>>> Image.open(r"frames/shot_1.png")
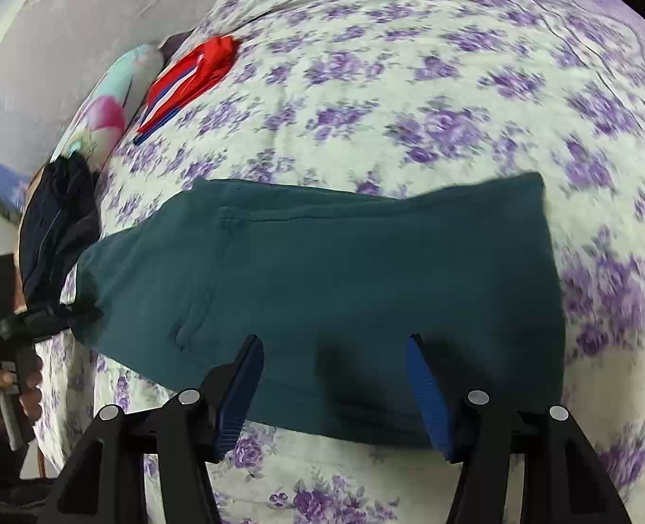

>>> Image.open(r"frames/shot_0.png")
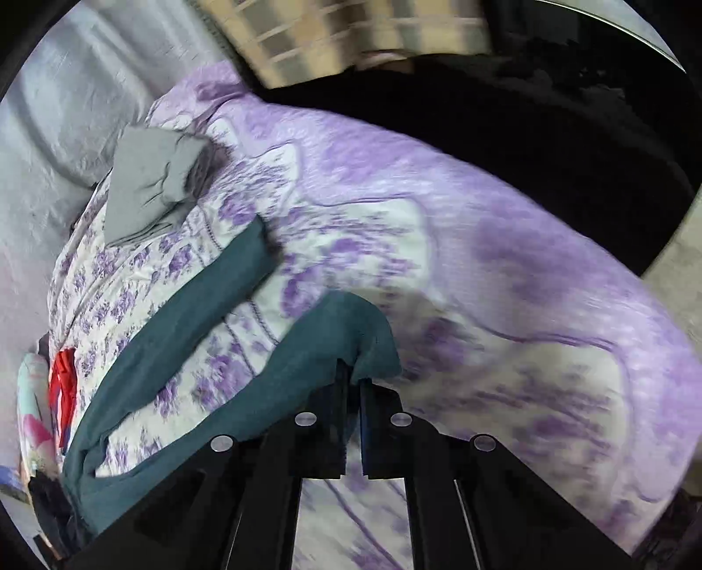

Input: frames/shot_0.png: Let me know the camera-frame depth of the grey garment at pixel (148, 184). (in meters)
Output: 0.316
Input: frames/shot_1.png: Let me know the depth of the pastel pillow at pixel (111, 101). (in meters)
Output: 0.441
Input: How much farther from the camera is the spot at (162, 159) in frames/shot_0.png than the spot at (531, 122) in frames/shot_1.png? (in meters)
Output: 0.151
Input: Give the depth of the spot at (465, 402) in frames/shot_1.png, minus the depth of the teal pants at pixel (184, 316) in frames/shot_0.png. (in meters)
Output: -0.163
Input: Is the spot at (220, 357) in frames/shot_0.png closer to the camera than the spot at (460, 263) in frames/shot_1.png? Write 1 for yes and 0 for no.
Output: 0
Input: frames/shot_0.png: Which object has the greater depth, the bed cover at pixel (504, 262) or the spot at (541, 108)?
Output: spot at (541, 108)
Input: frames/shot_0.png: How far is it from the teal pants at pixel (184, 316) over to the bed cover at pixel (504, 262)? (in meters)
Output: 0.279
